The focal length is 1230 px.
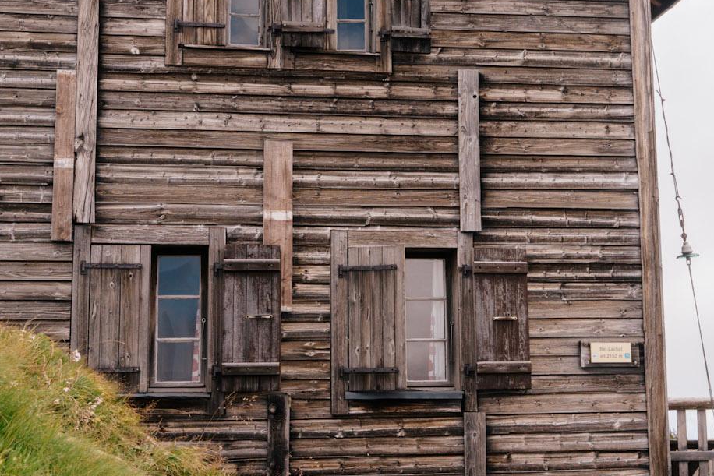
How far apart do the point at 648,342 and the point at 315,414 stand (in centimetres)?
363

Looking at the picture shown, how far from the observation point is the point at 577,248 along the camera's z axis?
13.2 m

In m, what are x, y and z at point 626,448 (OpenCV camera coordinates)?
(2.85, 2.22, 13.08)

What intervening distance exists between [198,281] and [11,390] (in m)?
5.51

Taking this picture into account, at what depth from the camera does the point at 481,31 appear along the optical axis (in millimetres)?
13402

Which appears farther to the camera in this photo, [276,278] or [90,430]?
[276,278]

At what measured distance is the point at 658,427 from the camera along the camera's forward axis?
13112mm

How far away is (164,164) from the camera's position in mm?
12844

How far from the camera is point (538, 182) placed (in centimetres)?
1328

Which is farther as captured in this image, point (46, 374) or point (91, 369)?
point (91, 369)

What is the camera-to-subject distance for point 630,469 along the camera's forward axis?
42.9ft

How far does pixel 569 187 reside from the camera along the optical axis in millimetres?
13310

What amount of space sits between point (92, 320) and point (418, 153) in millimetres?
3734

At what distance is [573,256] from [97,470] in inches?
279

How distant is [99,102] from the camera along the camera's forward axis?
42.1 feet

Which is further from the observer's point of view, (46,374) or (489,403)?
(489,403)

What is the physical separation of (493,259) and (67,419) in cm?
533

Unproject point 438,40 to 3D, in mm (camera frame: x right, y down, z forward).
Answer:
(888, -2150, 13315)

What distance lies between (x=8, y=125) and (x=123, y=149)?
1153 millimetres

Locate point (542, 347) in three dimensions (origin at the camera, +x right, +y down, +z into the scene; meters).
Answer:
(1.96, 1.15, 13.06)

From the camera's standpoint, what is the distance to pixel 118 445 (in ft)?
31.5
